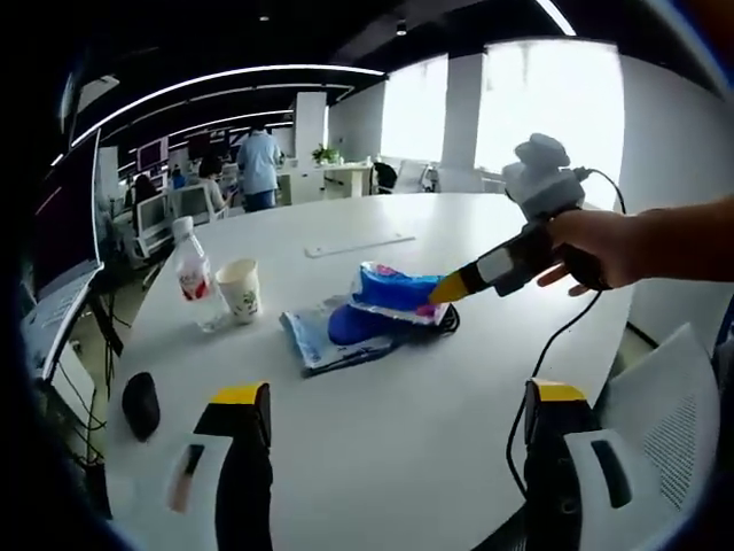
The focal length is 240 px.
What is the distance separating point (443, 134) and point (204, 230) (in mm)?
3231

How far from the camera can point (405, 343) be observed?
1.046ft

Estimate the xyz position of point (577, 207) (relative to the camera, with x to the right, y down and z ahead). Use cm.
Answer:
(15.8, -6.3, 15.1)

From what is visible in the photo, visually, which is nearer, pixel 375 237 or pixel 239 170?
pixel 375 237

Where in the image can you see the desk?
(379, 459)

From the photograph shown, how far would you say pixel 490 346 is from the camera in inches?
12.43

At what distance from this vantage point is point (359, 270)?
36.9cm

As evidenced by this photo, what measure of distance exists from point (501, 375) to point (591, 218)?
21.6cm

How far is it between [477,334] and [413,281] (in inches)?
4.93

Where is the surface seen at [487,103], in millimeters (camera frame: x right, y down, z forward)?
(1188, -2147, 2149)

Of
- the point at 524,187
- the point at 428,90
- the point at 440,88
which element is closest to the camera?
the point at 524,187

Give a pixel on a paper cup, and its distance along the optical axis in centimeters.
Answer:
(240, 289), 29.7 centimeters

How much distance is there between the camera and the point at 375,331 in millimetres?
327

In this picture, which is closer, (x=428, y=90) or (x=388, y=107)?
(x=428, y=90)

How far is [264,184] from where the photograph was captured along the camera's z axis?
2.161m

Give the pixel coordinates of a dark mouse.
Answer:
(140, 404)

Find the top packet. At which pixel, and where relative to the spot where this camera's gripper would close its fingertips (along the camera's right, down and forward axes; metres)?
(396, 289), offset (0.012, -0.040, 0.215)

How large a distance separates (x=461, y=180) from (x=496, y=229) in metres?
0.979

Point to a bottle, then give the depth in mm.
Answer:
[190,276], 249 mm

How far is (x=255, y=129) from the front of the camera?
190.3 cm

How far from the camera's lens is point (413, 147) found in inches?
139.54

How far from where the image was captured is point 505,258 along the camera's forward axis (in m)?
0.181
